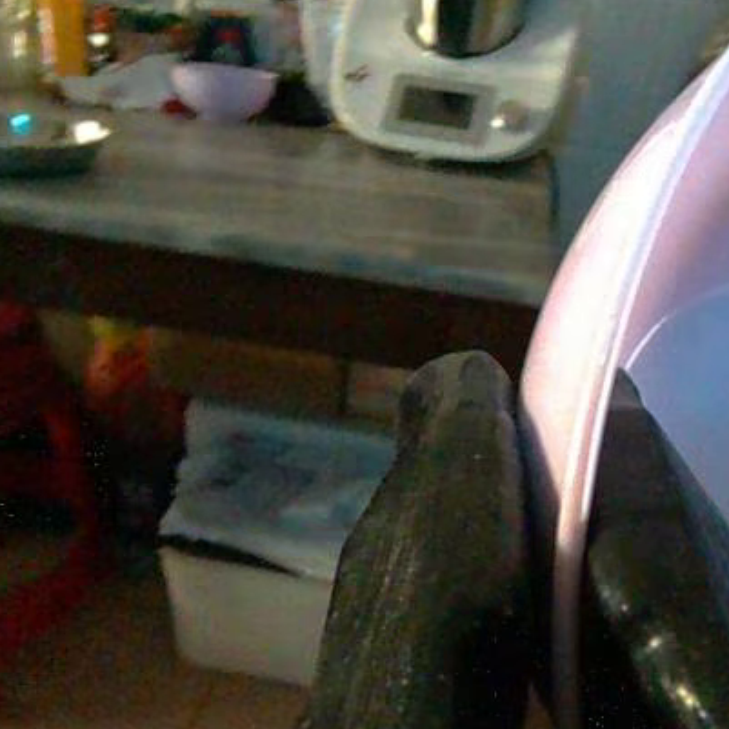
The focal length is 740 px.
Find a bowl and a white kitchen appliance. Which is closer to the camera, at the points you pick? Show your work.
Bowl: pixel (222, 93), depth: about 96.7 cm
White kitchen appliance: pixel (404, 97), depth: about 87.7 cm
Comparison: 87.7 < 96.7
Answer: white kitchen appliance
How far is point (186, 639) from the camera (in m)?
1.021
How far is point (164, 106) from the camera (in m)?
1.023
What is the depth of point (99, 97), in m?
0.993
